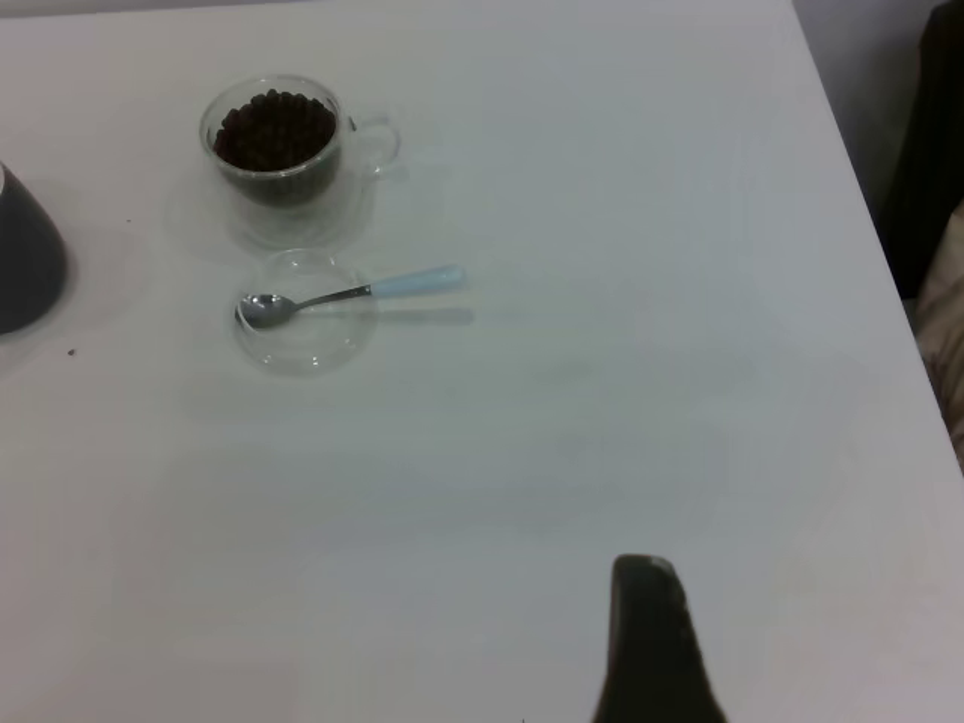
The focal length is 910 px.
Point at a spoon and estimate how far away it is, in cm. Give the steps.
Position in the image: (262, 309)
Edge pixels: (235, 315), (465, 280)
Apparent span = sqrt((465 - 235)**2 + (315 - 280)**2) = 233 px
True span ~ 14.4 cm
Distance from the camera = focal length * true span / apparent span = 910 * 14.4 / 233 = 56.2 cm
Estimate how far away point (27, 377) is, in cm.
55.6
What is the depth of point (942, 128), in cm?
79.0
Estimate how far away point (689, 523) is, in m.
0.492
